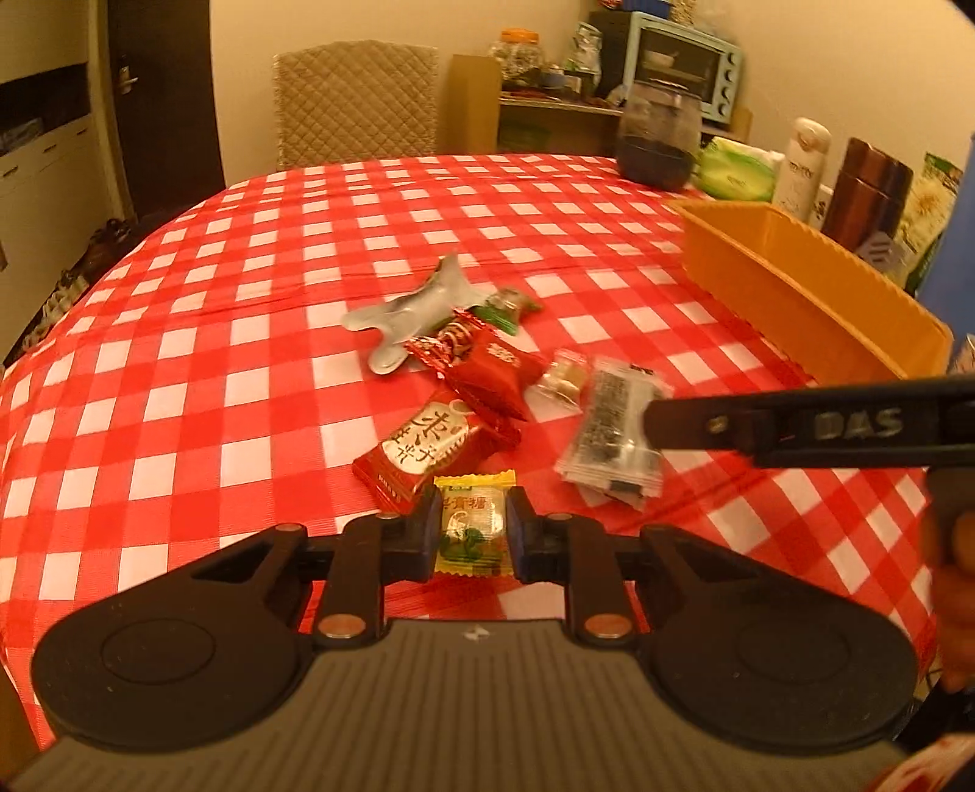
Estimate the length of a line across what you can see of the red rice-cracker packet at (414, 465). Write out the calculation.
Physical span ≈ 6.3 cm
Opposite edges: (375, 496), (485, 410)
Span in the image = sqrt((485 - 375)^2 + (496 - 410)^2) = 140 px
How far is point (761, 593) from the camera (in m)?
0.060
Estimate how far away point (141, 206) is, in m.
2.285
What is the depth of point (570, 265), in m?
0.363
